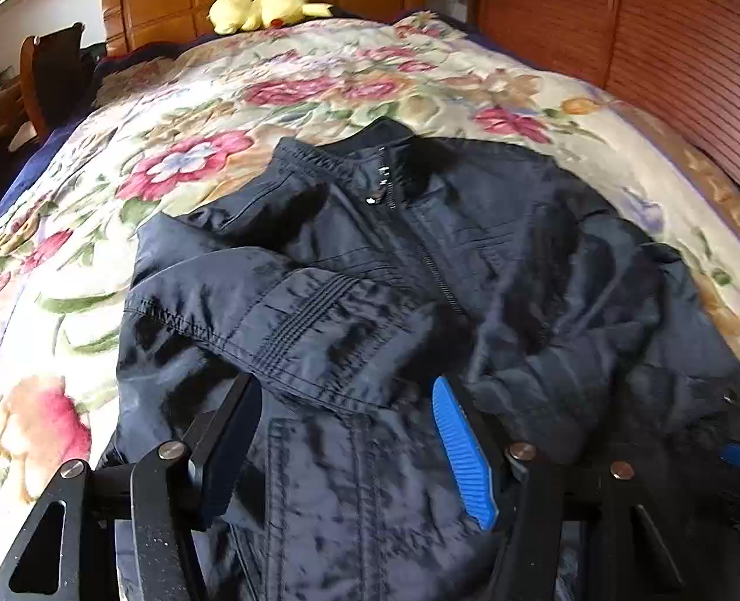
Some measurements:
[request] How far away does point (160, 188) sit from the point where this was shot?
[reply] 0.379 m
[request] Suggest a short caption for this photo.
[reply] Gripper over a jacket on a bed
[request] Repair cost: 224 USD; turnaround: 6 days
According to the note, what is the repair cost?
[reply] 224 USD
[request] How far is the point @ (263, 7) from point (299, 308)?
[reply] 1.292 m
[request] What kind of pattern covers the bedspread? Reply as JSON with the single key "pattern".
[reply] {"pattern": "floral"}
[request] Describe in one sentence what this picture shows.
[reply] A dark zip-up garment lies on a bed with a flowered cover, with black gripper jaws in the foreground and something yellow and plush at the far end.
